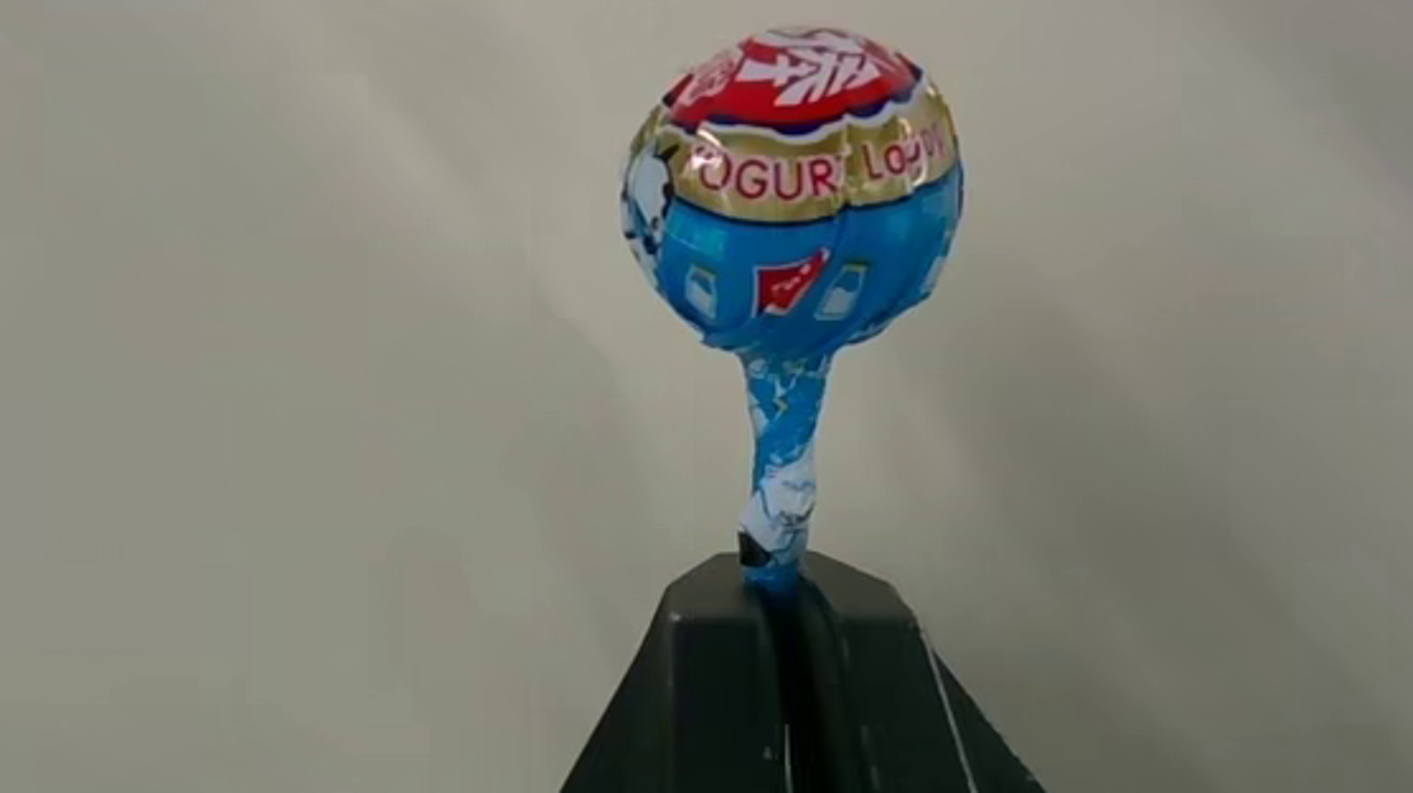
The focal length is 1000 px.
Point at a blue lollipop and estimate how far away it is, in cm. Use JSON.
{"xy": [791, 191], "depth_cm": 7.6}
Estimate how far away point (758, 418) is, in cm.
8.5
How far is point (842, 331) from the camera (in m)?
0.080
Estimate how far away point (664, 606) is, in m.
0.080
